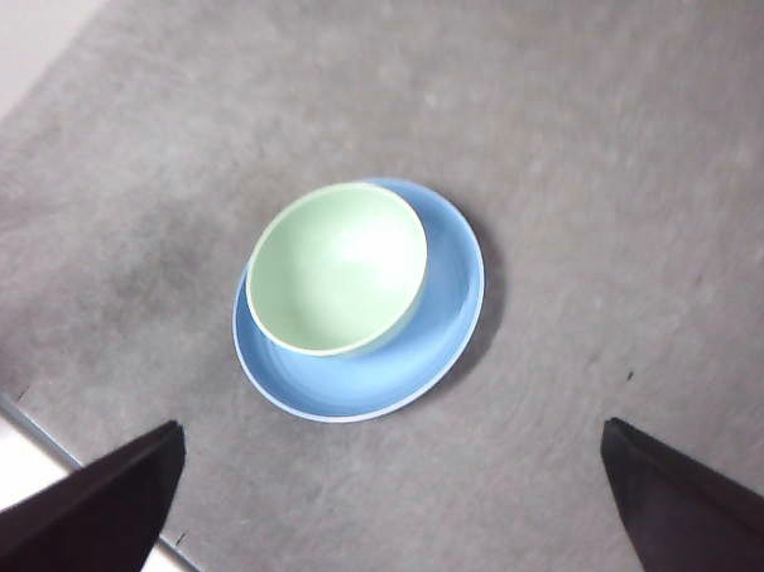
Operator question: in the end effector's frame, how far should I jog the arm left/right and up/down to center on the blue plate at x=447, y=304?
right by 40 millimetres, down by 82 millimetres
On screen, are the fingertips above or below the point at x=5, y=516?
above
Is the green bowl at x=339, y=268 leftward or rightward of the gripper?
left
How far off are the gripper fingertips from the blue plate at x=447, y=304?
300 millimetres
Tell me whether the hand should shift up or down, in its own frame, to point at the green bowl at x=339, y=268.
down
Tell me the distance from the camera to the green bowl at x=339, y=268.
451 millimetres
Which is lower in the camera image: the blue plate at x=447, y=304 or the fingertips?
the fingertips
